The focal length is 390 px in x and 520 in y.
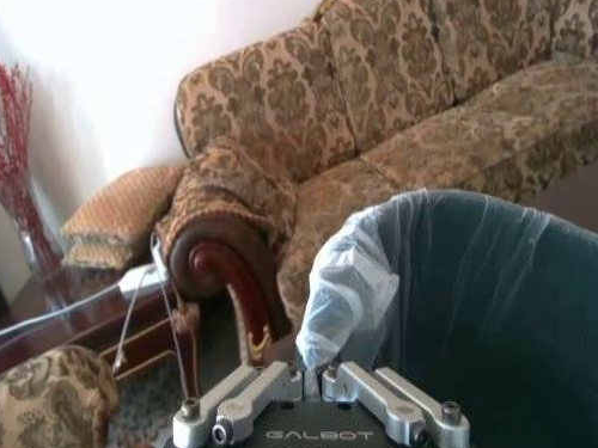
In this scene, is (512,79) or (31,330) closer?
(31,330)

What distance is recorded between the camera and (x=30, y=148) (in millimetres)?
1853

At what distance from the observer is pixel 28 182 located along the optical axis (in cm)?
175.9

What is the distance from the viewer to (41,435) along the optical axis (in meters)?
0.731

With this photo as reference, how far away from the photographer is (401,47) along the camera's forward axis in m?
1.863

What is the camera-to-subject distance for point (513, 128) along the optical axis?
1.449 metres

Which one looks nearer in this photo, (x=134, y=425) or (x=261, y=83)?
(x=134, y=425)

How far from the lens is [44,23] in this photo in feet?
5.751

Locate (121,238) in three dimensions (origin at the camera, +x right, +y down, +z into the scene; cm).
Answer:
(-69.3, 4.2, 148.7)

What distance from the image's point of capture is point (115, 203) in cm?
159.6

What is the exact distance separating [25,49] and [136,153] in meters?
0.591

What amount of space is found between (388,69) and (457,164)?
62.1 centimetres

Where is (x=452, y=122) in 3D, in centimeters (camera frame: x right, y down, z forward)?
(66.6, -33.1, 170.0)

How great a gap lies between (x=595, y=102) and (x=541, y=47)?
0.624 meters

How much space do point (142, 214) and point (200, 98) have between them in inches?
18.51

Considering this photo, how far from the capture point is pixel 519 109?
5.303 ft

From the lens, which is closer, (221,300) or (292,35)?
(221,300)

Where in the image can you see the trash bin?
(520, 319)
